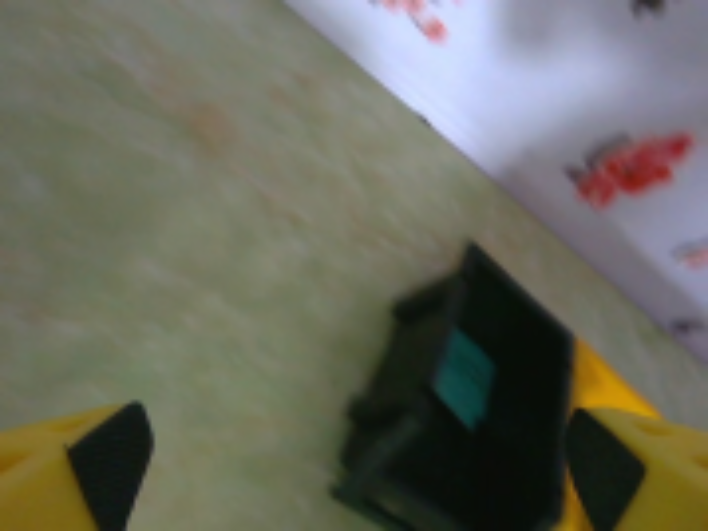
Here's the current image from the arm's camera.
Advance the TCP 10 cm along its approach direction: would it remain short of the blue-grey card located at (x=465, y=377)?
Yes.
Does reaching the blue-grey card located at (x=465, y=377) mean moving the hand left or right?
Right.
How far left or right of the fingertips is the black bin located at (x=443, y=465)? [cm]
Right by 5.9 cm.
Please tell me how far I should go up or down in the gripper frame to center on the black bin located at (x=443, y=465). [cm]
Down by 20.1 cm.
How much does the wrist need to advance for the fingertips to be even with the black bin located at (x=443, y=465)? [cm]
About 13.1 cm.
